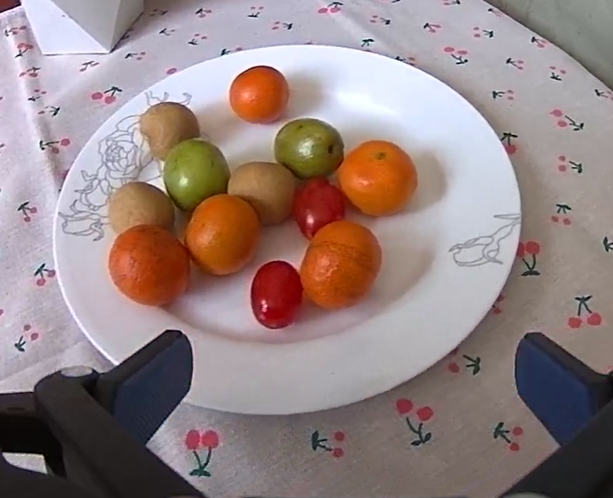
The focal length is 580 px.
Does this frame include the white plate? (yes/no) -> yes
